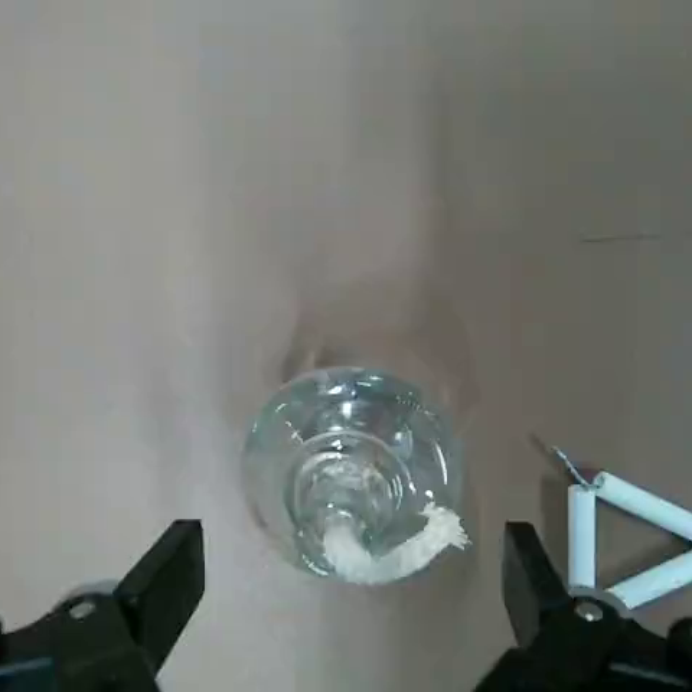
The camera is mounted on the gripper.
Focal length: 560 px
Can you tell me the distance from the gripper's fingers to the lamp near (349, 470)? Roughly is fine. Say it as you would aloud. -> forty-seven millimetres
